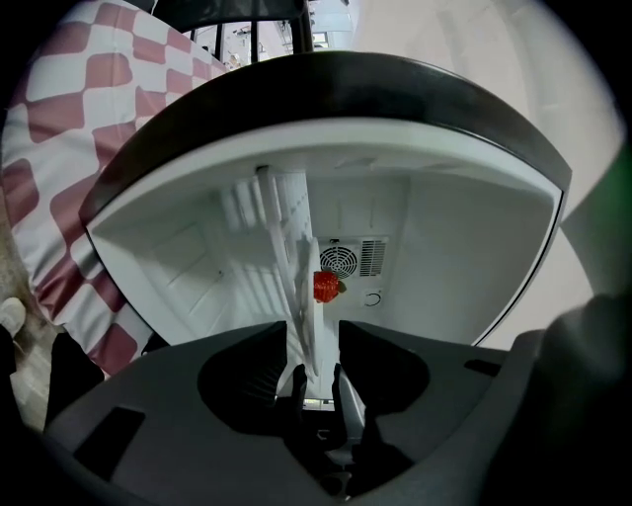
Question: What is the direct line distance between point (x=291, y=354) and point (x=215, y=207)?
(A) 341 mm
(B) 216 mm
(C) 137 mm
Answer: (A) 341 mm

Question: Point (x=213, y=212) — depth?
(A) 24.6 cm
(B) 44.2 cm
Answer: (A) 24.6 cm

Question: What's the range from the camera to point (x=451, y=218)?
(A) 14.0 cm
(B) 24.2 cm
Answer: (A) 14.0 cm

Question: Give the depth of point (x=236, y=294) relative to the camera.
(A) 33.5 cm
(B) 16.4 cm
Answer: (A) 33.5 cm

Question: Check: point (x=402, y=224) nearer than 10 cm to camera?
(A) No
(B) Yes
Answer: (A) No

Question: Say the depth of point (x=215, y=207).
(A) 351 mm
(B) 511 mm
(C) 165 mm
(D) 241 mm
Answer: (D) 241 mm

